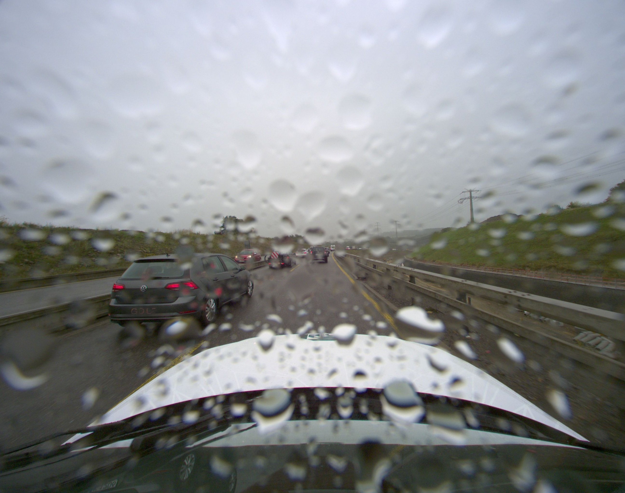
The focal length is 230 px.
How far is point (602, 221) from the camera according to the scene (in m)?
51.7

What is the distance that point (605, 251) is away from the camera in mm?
40890

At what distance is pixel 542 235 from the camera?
200 ft

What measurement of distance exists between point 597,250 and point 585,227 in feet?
41.5

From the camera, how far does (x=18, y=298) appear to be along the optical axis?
8105mm

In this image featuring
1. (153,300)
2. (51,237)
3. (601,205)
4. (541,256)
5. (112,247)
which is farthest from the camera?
(601,205)

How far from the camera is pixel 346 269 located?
51.0ft

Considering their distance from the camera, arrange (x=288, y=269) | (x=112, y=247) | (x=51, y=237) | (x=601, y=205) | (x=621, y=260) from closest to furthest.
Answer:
(x=288, y=269) < (x=51, y=237) < (x=112, y=247) < (x=621, y=260) < (x=601, y=205)

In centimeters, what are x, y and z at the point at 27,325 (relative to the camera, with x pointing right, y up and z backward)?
(-503, -138, -406)

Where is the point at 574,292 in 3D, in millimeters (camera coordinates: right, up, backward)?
(41535, -7516, -37739)

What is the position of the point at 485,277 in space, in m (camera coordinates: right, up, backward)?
(44.25, -8.44, -61.52)

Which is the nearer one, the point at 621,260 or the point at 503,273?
the point at 621,260

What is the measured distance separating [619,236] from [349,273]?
59086 millimetres

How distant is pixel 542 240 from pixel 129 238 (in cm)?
8509

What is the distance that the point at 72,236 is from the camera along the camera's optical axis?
21725 millimetres

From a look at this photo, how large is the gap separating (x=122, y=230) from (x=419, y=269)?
37.7 m

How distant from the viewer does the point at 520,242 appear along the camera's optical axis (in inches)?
2579

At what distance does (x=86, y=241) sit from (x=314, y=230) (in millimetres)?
21416

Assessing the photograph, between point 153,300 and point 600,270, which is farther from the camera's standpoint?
point 600,270

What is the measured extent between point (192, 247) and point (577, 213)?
93073 millimetres

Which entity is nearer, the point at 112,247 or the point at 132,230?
the point at 112,247

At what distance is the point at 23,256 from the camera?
16378mm

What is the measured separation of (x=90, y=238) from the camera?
2346 cm
